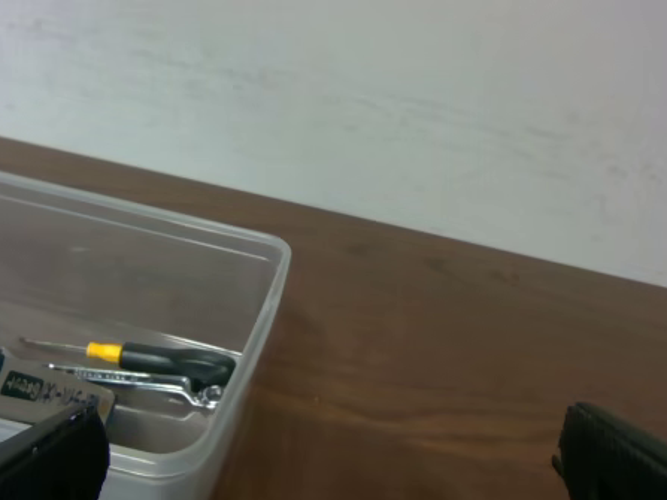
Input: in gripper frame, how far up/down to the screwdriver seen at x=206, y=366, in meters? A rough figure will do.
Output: Down 0.12 m
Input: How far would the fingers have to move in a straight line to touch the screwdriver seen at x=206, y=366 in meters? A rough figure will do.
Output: 0.24 m
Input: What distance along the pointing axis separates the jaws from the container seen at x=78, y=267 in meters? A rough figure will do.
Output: 0.24 m
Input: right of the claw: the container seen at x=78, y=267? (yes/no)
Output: No
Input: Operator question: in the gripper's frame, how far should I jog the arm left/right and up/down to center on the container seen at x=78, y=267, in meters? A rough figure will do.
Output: Left 0.18 m; down 0.07 m
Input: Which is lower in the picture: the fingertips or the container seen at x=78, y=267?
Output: The fingertips
